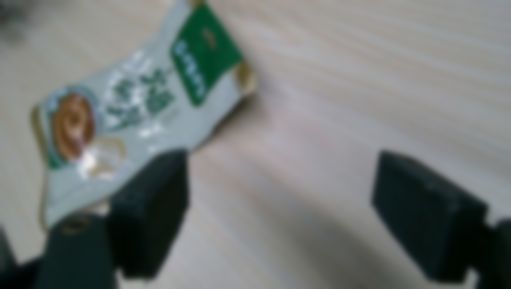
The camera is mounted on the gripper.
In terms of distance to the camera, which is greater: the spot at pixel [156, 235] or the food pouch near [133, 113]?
The food pouch near [133, 113]
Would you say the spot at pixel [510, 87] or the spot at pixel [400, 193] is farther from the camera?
The spot at pixel [510, 87]
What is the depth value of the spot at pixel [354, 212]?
Around 5.1in
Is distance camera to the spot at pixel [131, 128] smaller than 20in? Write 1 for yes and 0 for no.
1
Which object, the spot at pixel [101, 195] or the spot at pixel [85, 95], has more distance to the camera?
The spot at pixel [85, 95]
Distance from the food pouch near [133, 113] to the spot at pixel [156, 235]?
Around 5.8in
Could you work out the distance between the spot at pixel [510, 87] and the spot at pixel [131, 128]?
Around 9.0in
